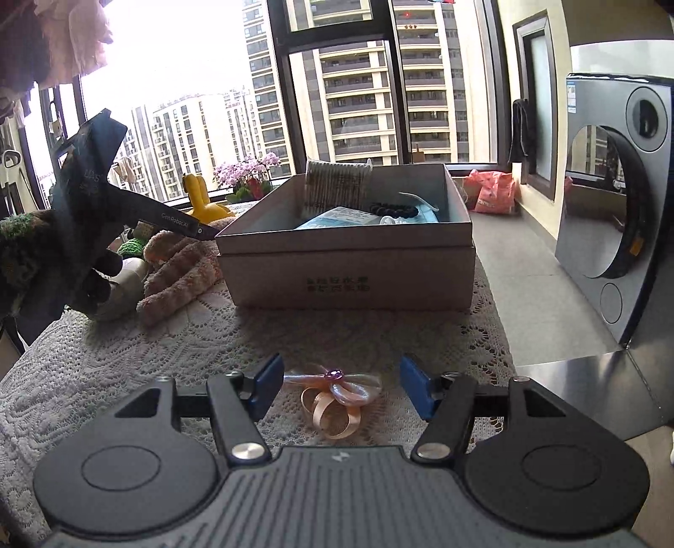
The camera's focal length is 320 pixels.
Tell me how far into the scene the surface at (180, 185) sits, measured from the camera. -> It's 219.7 centimetres away.
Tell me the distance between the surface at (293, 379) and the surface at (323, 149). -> ~199.0 centimetres
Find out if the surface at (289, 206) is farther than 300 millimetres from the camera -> Yep.
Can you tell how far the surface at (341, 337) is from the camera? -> It's about 22.0 centimetres away.
